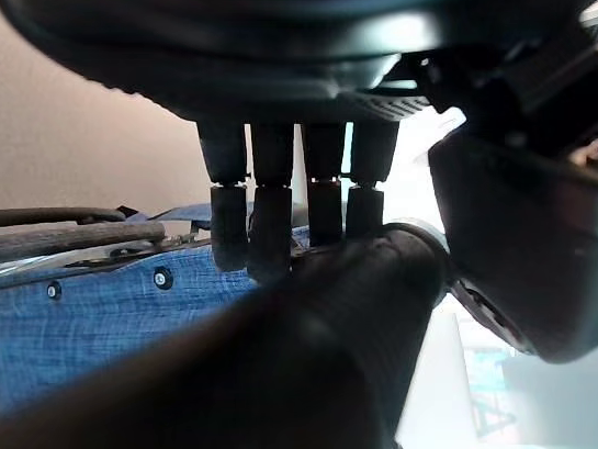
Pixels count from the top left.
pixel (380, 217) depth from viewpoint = 4.9 inches.
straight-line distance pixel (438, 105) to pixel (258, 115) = 1.6 inches.
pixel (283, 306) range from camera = 3.0 inches.
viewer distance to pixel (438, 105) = 2.7 inches.
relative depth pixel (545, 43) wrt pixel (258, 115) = -1.0 inches.
